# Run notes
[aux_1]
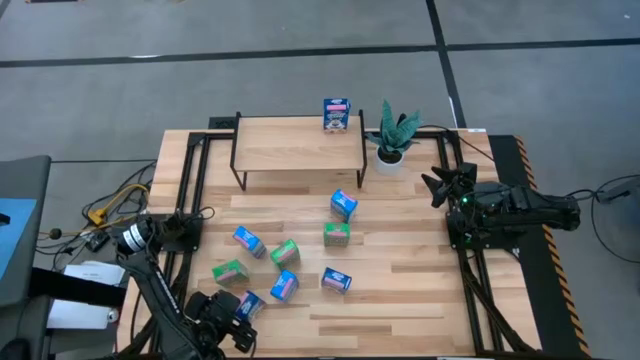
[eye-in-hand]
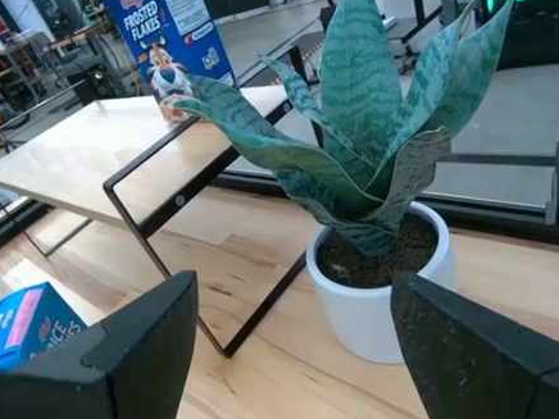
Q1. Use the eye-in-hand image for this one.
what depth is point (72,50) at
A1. 11.7 ft

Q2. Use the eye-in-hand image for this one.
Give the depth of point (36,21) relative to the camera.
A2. 11.3 ft

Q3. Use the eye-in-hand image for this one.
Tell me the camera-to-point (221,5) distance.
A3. 13.2 ft

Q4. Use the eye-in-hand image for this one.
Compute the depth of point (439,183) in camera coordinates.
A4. 6.0 ft

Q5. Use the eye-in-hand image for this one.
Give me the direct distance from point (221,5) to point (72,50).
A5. 4.8 ft

